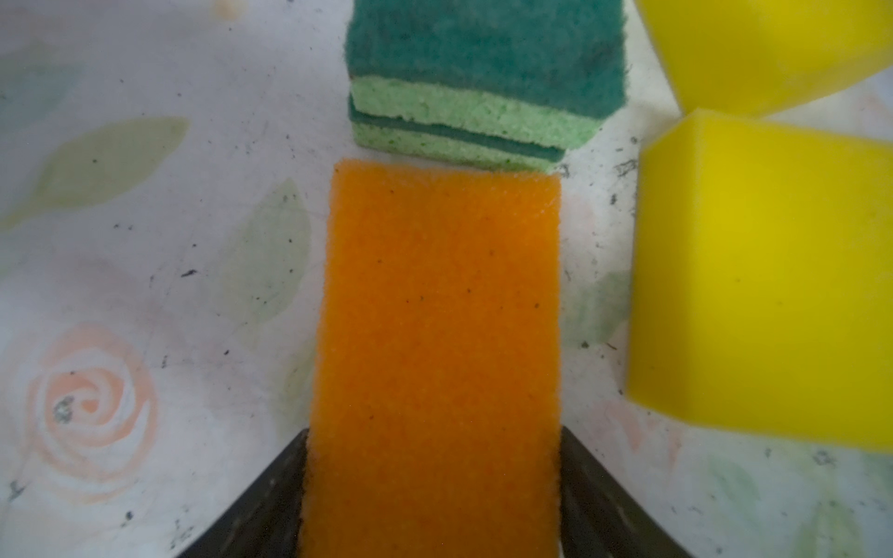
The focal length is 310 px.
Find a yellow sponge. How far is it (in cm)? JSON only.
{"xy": [761, 322], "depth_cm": 8.6}
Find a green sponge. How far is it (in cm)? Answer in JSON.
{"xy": [507, 68], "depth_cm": 7.6}
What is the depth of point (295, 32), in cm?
11.7
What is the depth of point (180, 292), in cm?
10.5
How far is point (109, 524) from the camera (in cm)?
9.6
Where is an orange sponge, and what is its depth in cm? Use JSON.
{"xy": [432, 446], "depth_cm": 8.3}
